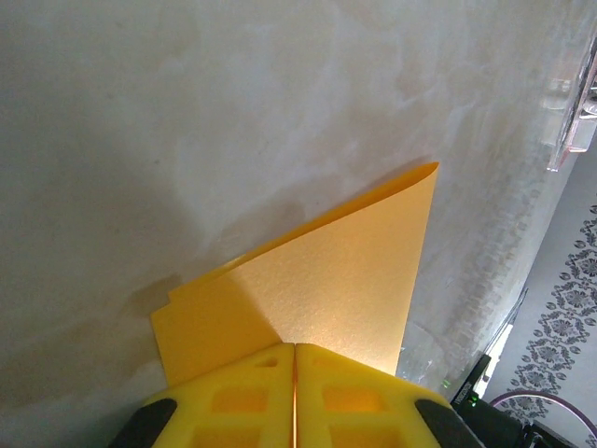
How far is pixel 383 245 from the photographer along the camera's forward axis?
0.113m

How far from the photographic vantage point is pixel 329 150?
3.09 inches

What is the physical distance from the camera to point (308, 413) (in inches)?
2.38

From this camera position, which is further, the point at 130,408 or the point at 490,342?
the point at 490,342

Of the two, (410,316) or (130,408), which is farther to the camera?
(410,316)

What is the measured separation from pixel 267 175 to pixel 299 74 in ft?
0.062

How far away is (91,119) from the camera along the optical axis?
43mm

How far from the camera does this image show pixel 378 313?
0.421 ft

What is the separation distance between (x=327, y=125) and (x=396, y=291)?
80 mm

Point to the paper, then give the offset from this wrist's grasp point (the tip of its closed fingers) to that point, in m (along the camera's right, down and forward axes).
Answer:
(345,271), offset (0.014, -0.022, 0.007)

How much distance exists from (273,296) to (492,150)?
0.143 meters

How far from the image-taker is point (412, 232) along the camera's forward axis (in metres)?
0.126

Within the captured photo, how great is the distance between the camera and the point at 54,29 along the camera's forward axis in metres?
0.037

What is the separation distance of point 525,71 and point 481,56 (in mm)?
63

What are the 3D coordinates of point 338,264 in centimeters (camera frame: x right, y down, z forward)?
(1.2, 1.0, 9.7)

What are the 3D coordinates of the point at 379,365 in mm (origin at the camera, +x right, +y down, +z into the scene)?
(35, 56, 148)

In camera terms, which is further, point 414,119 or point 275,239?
point 414,119

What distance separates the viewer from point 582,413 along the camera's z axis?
2.034 ft
